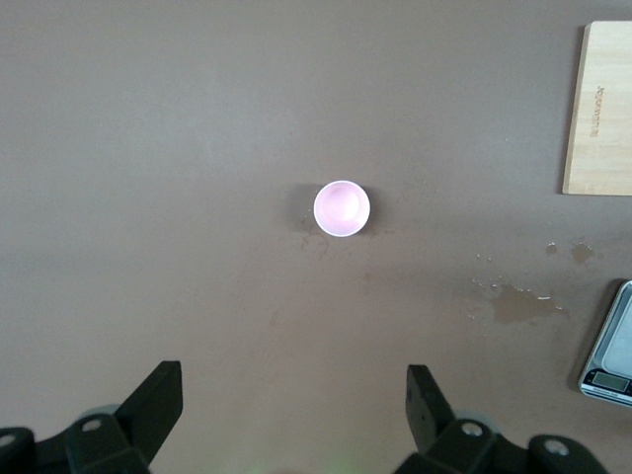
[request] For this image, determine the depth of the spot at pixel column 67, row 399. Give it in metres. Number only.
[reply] 0.693
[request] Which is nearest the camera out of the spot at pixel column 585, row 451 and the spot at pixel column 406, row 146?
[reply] spot at pixel column 585, row 451
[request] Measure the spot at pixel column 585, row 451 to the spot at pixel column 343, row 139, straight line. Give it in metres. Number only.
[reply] 0.536
